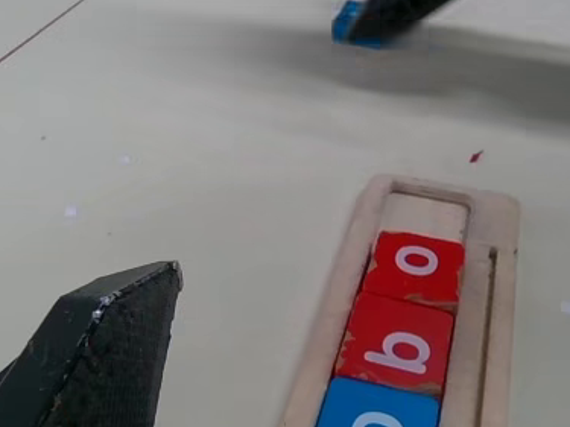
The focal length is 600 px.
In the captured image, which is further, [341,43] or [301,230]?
[341,43]

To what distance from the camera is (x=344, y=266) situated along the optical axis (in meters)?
0.210

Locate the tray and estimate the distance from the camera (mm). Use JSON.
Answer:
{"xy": [493, 332], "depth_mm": 185}

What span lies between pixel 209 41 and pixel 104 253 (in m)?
0.164

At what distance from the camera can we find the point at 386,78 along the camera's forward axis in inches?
12.18

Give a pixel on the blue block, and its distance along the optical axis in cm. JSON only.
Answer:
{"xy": [347, 23], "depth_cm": 33.5}

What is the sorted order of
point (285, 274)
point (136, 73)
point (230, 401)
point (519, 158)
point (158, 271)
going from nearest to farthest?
point (158, 271), point (230, 401), point (285, 274), point (519, 158), point (136, 73)

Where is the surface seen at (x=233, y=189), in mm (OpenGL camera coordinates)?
(-21, 10, -246)

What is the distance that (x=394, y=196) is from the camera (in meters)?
0.238

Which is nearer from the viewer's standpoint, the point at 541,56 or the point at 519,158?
the point at 519,158

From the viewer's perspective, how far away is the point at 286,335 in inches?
7.58

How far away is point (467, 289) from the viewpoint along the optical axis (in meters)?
0.200

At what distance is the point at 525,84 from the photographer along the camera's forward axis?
305mm

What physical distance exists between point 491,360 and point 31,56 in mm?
281

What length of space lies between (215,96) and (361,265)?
132 mm

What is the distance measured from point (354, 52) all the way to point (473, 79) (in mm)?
66

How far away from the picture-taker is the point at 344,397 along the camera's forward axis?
16.5cm

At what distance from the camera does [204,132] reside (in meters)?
0.276

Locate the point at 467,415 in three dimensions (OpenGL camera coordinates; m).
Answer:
(0.052, -0.057, -0.164)
